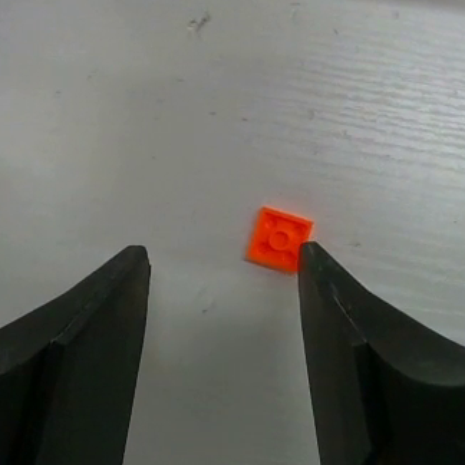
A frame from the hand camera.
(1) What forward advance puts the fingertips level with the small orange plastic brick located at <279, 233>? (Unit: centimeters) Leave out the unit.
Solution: 1.6
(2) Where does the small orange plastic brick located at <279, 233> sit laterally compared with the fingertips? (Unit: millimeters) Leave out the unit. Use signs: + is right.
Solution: 16
